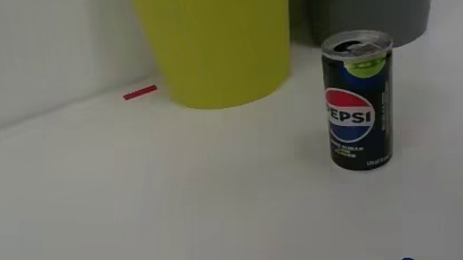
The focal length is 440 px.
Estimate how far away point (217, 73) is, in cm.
49.0
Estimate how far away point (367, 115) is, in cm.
33.7
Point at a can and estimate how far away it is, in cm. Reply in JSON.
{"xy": [357, 75], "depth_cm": 32.0}
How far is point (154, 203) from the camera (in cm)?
39.3
